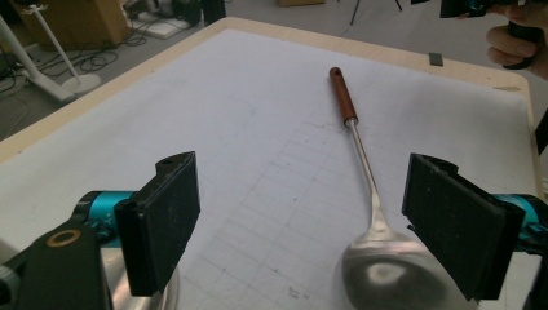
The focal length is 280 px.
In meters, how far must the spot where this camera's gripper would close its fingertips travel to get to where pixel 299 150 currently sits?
0.20

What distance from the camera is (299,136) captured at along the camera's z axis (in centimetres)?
32.9

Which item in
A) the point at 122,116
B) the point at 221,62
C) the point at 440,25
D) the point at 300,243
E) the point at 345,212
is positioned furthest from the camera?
the point at 440,25

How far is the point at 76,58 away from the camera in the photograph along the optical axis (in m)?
1.86

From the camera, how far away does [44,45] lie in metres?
1.89

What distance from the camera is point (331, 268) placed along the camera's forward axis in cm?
22.0

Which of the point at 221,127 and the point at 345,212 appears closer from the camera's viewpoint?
the point at 345,212

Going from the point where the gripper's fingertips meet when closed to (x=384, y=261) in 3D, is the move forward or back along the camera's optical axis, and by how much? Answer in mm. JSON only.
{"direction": "forward", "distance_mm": 91}

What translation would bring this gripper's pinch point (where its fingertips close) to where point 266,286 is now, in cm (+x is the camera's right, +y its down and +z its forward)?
(-1.5, 9.2, 9.8)

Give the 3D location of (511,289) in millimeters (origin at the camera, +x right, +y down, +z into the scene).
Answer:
(174, 99, 205)

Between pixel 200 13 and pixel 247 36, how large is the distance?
6.432 ft

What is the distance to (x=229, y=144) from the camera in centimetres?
32.1

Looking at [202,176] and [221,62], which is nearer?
[202,176]

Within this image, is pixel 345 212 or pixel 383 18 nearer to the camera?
pixel 345 212

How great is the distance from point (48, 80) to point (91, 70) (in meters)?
0.27

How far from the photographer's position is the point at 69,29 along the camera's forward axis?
1847 mm

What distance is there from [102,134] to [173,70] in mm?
160

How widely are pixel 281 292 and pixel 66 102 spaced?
1.72 metres

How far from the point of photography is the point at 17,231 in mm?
247

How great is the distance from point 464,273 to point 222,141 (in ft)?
0.91

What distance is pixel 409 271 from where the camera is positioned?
0.650ft

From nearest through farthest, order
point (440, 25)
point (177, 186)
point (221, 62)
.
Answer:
point (177, 186) → point (221, 62) → point (440, 25)

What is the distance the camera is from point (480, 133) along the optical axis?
327mm

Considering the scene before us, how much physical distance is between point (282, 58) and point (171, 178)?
42.2cm

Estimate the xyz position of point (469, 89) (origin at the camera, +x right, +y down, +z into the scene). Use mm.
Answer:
(276, -92, 393)

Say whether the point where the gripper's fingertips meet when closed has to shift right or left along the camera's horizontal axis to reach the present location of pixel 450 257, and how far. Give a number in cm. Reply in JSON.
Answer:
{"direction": "right", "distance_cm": 4.0}

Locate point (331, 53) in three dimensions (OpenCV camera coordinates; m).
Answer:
(0.097, -0.172, 0.475)
